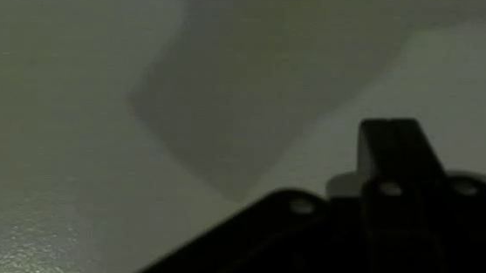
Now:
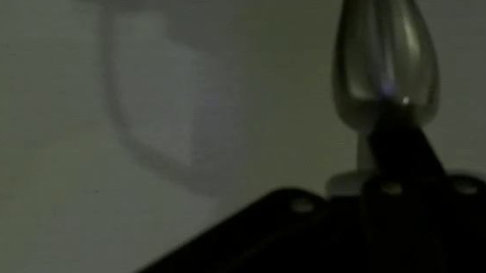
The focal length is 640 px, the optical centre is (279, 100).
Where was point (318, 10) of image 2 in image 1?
out of view
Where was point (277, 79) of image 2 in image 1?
out of view
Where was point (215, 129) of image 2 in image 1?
out of view
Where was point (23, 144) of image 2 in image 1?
out of view
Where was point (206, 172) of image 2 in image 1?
out of view
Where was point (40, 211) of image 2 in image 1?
out of view
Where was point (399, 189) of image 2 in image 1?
on the gripper
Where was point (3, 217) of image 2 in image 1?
out of view
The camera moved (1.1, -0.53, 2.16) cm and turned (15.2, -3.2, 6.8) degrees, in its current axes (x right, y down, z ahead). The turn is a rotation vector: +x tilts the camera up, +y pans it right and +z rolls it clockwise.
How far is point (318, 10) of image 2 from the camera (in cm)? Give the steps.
Match in image 1: out of view, so can't triangulate
Estimated depth: about 32.0 cm
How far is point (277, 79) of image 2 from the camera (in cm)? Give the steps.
Match in image 1: out of view, so can't triangulate
Estimated depth: about 31.8 cm
